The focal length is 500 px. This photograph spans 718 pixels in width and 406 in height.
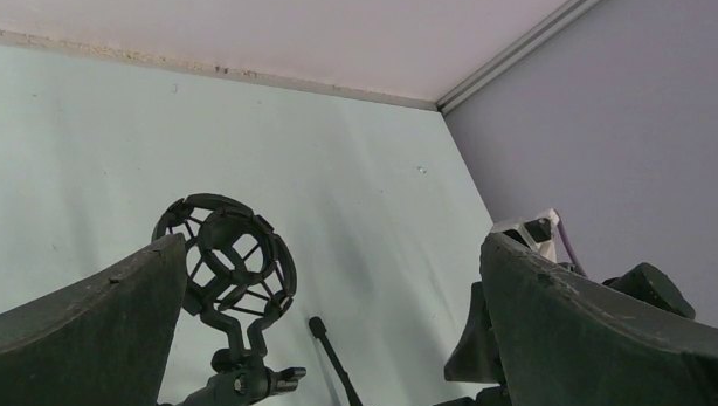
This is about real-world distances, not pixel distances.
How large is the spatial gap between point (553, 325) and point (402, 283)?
59.1 centimetres

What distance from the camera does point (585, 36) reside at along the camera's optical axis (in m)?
0.858

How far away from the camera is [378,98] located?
0.877 m

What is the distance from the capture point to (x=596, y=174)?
86.4cm

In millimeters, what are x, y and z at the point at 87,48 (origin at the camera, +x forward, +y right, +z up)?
(523, -295, 167)

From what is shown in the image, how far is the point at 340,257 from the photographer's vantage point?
2.065 feet

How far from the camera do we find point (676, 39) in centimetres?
77.3

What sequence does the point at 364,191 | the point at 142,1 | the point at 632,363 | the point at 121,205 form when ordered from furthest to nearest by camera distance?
the point at 364,191 → the point at 142,1 → the point at 121,205 → the point at 632,363

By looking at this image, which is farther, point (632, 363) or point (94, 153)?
point (94, 153)

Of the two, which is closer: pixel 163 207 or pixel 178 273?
pixel 178 273

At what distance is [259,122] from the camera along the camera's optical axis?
0.641m

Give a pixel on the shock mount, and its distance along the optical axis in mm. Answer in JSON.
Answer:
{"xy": [226, 249], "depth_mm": 298}

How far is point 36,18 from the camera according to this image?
0.472m

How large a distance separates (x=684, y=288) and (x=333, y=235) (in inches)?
22.09

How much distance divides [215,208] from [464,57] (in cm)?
68.9

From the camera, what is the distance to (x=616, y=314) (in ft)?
0.285

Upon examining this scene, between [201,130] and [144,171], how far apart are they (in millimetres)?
97

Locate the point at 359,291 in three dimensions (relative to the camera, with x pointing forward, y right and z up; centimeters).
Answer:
(62.4, 0.0, -10.8)
